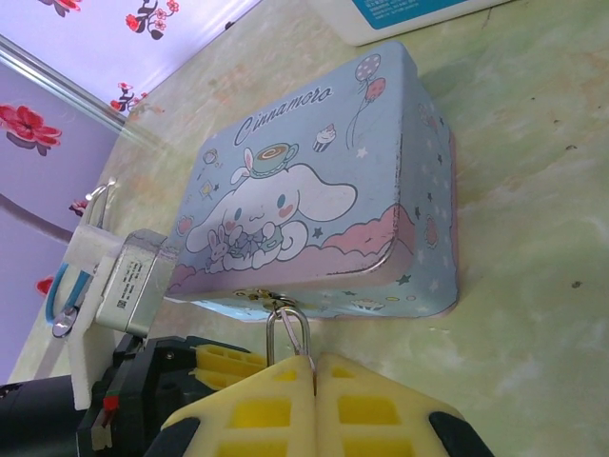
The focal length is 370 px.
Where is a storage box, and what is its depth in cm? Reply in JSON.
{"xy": [318, 207], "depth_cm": 17.4}
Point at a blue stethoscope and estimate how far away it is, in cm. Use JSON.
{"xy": [62, 323], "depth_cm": 50.2}
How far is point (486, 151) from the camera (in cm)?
21.6
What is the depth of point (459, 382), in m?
0.17
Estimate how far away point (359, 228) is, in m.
0.15
